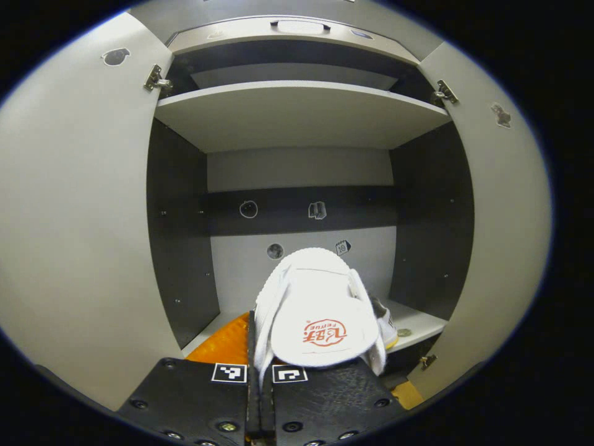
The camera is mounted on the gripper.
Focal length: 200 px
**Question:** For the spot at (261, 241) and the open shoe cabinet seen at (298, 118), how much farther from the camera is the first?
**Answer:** 6.8 inches farther.

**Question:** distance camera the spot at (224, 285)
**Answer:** 18.4 inches.

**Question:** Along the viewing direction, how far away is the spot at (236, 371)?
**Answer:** Roughly 2.3 inches.

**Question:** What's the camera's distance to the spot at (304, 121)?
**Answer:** 12.3 inches or so.

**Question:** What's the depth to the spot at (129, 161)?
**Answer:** 5.4 inches.

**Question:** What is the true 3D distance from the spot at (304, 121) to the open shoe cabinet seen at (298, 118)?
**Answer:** It comes to 0.8 inches.

